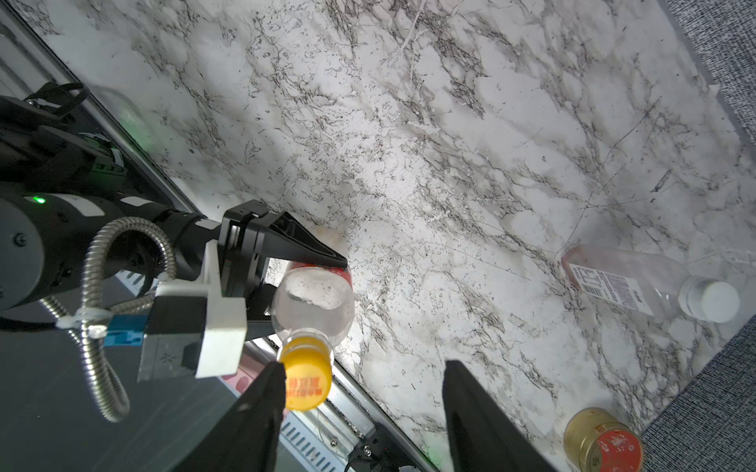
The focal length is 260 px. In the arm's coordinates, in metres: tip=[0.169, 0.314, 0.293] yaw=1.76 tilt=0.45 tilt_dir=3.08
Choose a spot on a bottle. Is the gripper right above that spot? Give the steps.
Bottle: at (316, 290)
Where the gripper would land: (352, 289)
Gap right in the image ≈ -0.028 m
Gap up in the image ≈ 0.002 m
Image right, in the arm's axes = (cos(yaw), sin(yaw)) = (cos(1.76), sin(1.76)) = (-0.188, 0.982)
Image up, in the arm's axes = (-sin(yaw), cos(yaw)) = (-0.982, -0.188)
Move = gap right × image right + gap up × image up = -0.028 × (-0.188, 0.982) + 0.002 × (-0.982, -0.188) = (0.003, -0.028) m
New position = tip + move = (0.169, 0.314) + (0.003, -0.028) = (0.172, 0.286) m
Distance to move = √(0.003² + (-0.028)²) = 0.028 m
Lined up (within 0.02 m)? 0.028 ≥ 0.02, so no
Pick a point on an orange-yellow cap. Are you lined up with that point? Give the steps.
Orange-yellow cap: at (305, 354)
Where the gripper would land: (352, 289)
Gap right in the image ≈ -0.029 m
Gap up in the image ≈ -0.014 m
Image right, in the arm's axes = (cos(yaw), sin(yaw)) = (cos(1.76), sin(1.76)) = (-0.188, 0.982)
Image up, in the arm's axes = (-sin(yaw), cos(yaw)) = (-0.982, -0.188)
Move = gap right × image right + gap up × image up = -0.029 × (-0.188, 0.982) + (-0.014) × (-0.982, -0.188) = (0.019, -0.026) m
New position = tip + move = (0.169, 0.314) + (0.019, -0.026) = (0.188, 0.288) m
Distance to move = √(0.019² + (-0.026)²) = 0.032 m
Lined up (within 0.02 m)? 0.032 ≥ 0.02, so no
